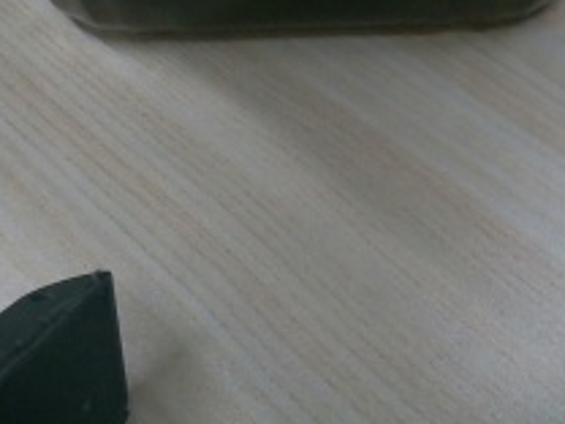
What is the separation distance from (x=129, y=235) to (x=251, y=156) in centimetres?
2.8

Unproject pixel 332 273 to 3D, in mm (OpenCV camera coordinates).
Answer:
(9, 11, 108)

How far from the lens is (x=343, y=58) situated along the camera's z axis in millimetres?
135

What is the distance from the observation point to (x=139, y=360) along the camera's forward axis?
103mm

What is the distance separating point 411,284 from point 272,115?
48 millimetres

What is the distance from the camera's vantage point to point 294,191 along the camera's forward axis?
117 mm

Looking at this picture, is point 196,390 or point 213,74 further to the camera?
point 213,74

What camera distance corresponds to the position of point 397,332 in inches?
3.95

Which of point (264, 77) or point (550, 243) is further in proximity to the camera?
point (264, 77)

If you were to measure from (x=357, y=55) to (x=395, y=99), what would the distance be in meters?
0.01

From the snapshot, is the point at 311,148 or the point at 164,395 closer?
the point at 164,395

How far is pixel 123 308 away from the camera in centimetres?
10.8

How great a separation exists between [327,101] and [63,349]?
7.8 centimetres

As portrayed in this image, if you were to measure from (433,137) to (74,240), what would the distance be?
73 mm

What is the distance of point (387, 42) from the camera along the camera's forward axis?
13.6 cm

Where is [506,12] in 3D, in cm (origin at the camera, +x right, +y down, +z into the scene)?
(5.0, -4.5, 13.0)

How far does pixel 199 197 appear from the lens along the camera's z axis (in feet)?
0.39

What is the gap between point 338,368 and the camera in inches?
3.87

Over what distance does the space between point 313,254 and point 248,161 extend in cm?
2.5

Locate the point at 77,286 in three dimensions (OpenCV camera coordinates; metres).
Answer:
(-0.026, 0.010, 0.078)

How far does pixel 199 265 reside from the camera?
111 millimetres
